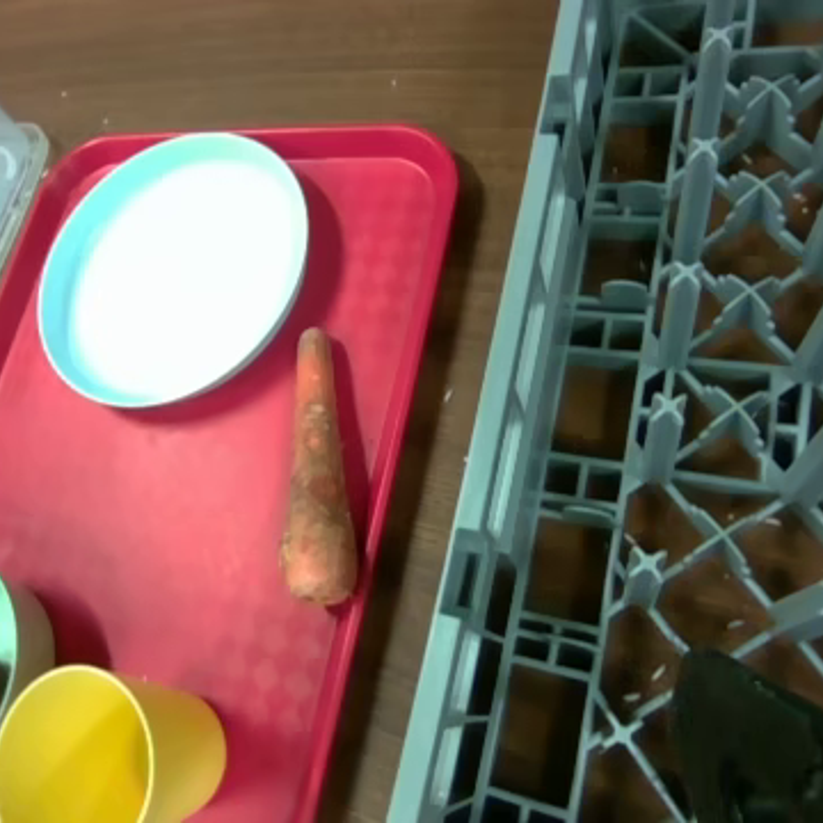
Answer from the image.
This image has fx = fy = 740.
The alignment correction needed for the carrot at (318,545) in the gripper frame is 0.2 cm left and 12.3 cm down.
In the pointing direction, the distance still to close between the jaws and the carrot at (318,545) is 20.7 cm.
